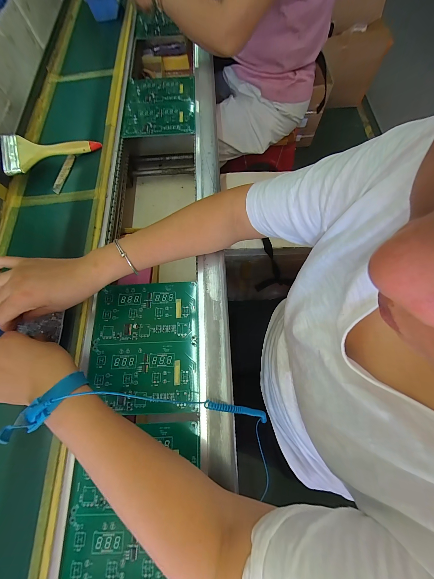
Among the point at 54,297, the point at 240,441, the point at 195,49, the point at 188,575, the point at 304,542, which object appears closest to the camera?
the point at 304,542

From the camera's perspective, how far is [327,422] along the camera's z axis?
23.4 cm

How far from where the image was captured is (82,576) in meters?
0.273

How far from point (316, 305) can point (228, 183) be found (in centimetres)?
63.1

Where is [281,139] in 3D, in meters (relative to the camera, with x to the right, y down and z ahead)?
(0.242, -0.566, 0.846)

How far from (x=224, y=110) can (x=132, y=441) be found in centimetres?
100.4

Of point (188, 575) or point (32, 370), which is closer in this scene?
point (188, 575)

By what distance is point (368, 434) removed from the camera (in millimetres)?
189

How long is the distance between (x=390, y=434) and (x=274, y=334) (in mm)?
285

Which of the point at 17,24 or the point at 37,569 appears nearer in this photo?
the point at 37,569

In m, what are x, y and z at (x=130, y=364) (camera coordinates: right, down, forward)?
(-0.137, 0.118, 0.354)

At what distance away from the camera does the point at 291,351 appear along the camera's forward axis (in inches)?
12.96

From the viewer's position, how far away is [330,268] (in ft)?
0.902

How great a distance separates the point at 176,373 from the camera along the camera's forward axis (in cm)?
34.7

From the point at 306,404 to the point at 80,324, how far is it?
0.357m

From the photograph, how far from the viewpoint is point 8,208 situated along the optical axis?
18.40 inches

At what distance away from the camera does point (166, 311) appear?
380 millimetres

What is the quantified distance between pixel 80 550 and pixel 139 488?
0.181 metres

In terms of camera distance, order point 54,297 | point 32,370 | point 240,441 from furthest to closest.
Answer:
point 240,441 → point 54,297 → point 32,370

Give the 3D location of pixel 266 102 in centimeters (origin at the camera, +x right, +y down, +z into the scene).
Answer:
(17.6, -65.9, 79.1)

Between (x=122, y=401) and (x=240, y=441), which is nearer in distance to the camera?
(x=122, y=401)

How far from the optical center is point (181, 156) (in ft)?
2.022

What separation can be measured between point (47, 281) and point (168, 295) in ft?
0.553
